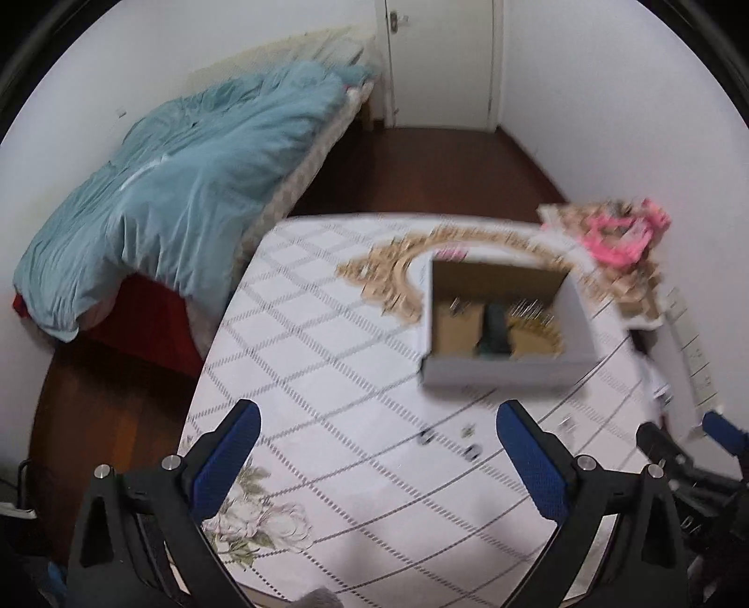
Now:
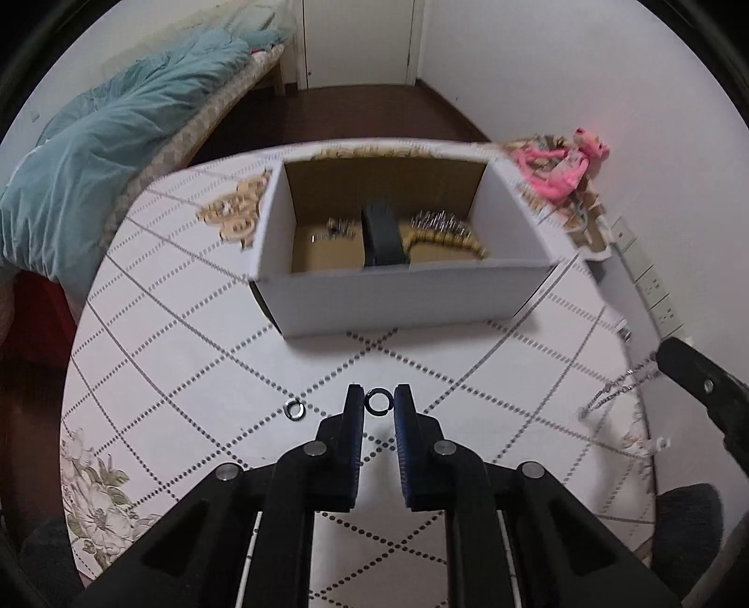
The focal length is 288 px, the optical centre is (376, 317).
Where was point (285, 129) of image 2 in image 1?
[375, 168]
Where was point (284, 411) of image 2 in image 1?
[416, 437]
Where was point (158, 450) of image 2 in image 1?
[306, 456]
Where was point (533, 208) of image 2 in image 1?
[596, 299]
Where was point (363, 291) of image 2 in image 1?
[485, 369]
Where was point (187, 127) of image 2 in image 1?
[300, 169]
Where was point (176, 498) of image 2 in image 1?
[318, 492]
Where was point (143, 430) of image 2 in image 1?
[293, 440]
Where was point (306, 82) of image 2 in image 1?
[393, 120]
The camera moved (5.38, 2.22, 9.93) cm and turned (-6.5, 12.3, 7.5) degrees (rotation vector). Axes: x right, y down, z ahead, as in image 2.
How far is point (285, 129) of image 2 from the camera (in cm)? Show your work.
In image 1: (375, 168)
Lens distortion: too large to triangulate
Estimated depth ~ 126.1 cm
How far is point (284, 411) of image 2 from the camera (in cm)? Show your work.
In image 1: (416, 437)
Lens distortion: too large to triangulate
Estimated depth ~ 17.3 cm
